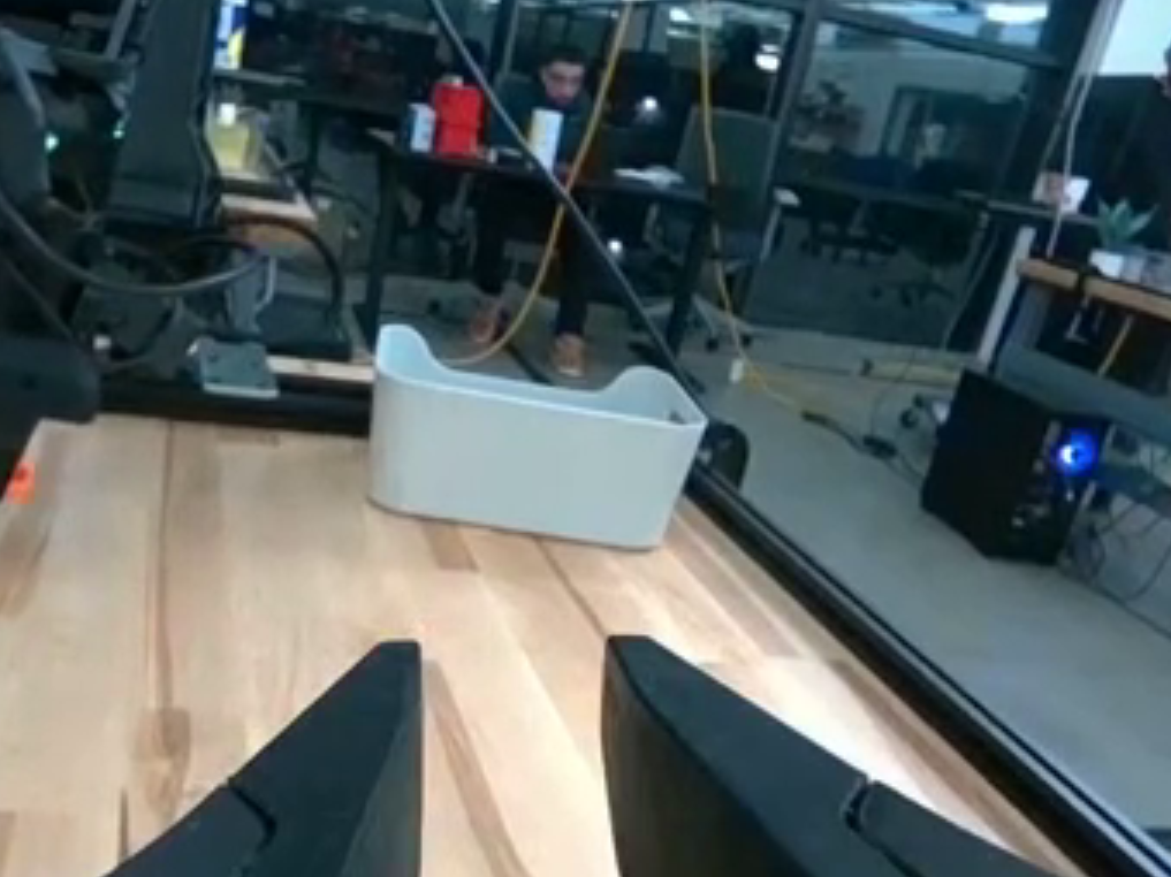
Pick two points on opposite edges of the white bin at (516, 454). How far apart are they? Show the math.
Real size ≈ 18.3 cm
Edges: (373, 415), (690, 468)
Size in pixels = √((690 - 373)² + (468 - 415)²) = 321 px
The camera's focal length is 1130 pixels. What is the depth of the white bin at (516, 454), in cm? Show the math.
Depth = focal length · real size / size in pixels = 1130 · 18.3 / 321 = 64.4 cm
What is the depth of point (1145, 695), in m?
2.725
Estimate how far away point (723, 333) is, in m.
4.751
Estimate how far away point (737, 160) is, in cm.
453.0
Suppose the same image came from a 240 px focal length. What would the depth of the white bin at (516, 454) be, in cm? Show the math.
Depth = focal length · real size / size in pixels = 240 · 18.3 / 321 = 13.7 cm
